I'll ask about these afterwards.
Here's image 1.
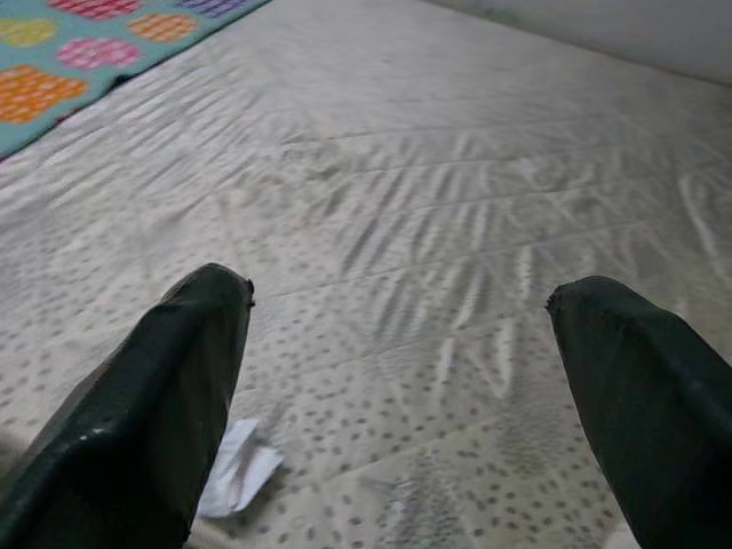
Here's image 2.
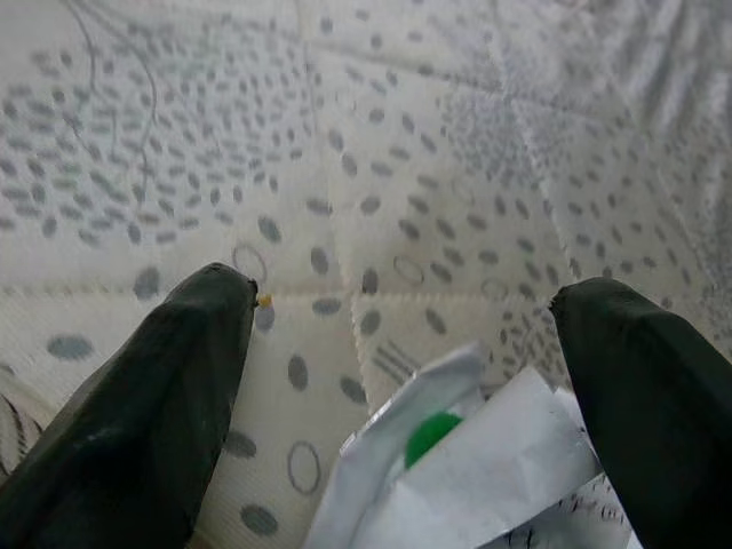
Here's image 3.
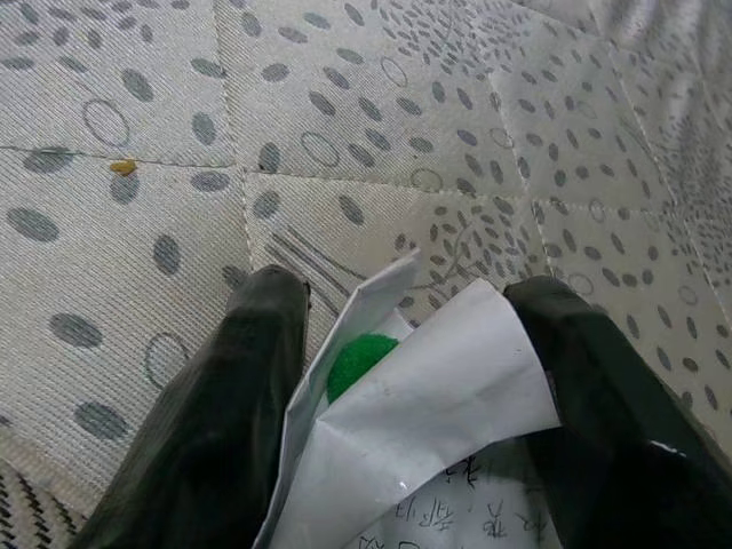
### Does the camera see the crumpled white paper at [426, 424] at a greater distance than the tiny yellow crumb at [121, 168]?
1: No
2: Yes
1

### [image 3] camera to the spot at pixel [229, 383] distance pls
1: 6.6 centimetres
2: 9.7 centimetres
1

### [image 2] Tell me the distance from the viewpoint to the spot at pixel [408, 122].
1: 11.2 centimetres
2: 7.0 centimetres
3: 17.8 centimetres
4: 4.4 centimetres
3

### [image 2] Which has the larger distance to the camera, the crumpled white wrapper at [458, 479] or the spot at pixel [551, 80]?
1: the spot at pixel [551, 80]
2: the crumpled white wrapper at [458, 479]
1

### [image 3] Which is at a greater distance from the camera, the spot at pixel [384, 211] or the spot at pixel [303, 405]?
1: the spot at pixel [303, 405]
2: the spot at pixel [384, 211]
2

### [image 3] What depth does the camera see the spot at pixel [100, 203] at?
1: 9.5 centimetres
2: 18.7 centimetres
1

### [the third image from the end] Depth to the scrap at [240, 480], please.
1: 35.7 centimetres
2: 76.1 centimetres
1

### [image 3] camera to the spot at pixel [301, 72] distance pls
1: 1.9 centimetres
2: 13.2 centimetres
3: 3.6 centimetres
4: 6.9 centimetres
2

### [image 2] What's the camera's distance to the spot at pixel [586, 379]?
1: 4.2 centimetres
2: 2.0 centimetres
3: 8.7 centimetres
3

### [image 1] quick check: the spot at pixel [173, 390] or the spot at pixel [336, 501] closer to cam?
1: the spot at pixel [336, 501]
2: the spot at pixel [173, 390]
2

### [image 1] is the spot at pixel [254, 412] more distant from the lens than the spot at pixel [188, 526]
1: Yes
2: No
1

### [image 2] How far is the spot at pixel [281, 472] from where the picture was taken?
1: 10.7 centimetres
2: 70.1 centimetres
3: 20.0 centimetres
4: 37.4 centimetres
1

